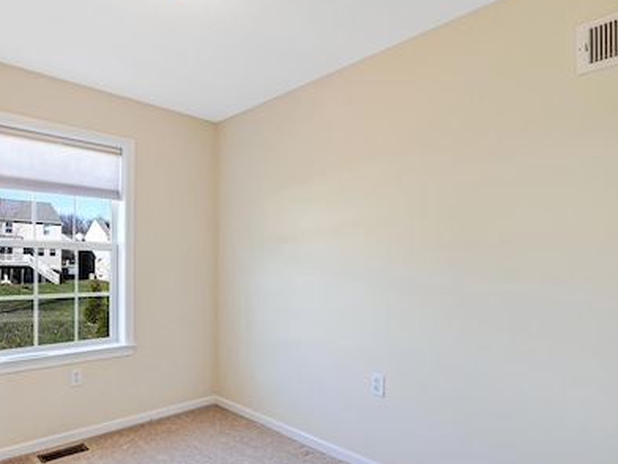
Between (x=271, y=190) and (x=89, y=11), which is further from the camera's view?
(x=271, y=190)

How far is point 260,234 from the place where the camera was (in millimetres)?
3435

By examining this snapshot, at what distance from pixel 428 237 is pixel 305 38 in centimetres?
132

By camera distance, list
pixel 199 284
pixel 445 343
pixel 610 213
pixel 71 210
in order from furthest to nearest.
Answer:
pixel 199 284 → pixel 71 210 → pixel 445 343 → pixel 610 213

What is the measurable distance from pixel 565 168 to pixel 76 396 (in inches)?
125

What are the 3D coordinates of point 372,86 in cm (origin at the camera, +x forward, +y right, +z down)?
(281, 36, -88)

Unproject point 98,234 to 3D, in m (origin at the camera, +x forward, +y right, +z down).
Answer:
(3.11, -1.64, 0.02)

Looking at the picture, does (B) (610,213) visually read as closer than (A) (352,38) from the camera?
Yes

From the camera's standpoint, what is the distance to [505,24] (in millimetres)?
2330

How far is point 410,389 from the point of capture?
8.26ft

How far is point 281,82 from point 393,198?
1.20 meters

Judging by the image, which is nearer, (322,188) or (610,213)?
(610,213)

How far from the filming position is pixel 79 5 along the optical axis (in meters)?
2.07

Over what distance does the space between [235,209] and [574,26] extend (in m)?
2.42

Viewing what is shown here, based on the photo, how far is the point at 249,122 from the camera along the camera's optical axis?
3.59 meters

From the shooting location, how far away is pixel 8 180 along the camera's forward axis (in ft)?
8.43

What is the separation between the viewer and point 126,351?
121 inches

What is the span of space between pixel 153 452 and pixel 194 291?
1.36 metres

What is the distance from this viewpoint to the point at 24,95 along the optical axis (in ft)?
8.67

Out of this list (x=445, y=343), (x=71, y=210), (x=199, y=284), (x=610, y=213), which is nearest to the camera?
(x=610, y=213)

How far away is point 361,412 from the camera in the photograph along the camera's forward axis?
8.89 feet

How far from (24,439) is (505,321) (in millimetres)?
2956

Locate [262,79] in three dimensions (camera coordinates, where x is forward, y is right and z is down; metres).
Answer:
(3.07, -0.35, -1.05)
